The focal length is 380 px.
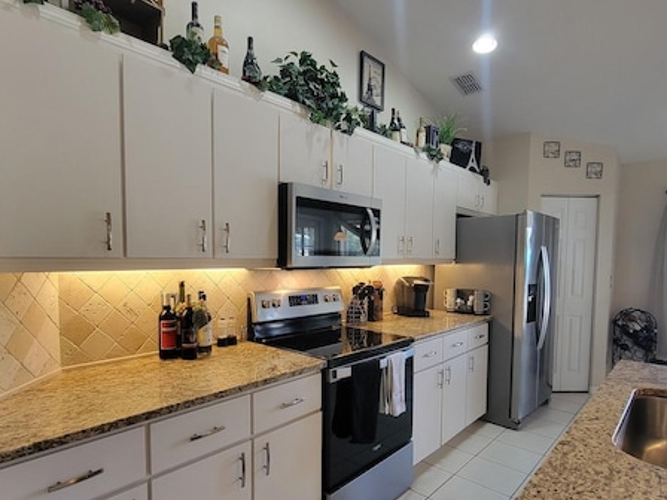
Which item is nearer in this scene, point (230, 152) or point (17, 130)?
point (17, 130)

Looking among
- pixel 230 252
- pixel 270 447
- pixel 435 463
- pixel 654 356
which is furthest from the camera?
pixel 654 356

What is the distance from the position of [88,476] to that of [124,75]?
1.41m

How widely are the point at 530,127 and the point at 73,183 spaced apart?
13.1 feet

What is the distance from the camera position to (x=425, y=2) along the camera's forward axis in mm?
2829

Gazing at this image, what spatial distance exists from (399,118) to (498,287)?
1707mm

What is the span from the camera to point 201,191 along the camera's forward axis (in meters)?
1.74

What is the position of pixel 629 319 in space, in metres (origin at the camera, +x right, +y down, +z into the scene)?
(3.49, 0.84, 4.53)

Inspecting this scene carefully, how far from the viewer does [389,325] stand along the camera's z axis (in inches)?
111

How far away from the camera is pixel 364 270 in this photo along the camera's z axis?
3118mm

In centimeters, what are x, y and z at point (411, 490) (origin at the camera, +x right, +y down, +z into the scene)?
(49, 153, 229)

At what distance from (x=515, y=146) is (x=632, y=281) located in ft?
7.88

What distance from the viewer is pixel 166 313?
5.83 ft

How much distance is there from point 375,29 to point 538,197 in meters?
2.33

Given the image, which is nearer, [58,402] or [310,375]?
[58,402]

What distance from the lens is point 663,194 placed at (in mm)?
4651

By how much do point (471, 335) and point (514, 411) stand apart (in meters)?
0.82

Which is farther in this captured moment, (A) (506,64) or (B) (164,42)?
(A) (506,64)

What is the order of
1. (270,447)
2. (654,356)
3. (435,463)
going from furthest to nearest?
(654,356)
(435,463)
(270,447)

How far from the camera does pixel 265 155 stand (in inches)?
79.0

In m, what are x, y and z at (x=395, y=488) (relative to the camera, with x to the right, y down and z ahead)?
(0.36, 1.42, 2.15)

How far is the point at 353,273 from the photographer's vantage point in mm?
3006

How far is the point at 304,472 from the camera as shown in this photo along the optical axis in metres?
1.67
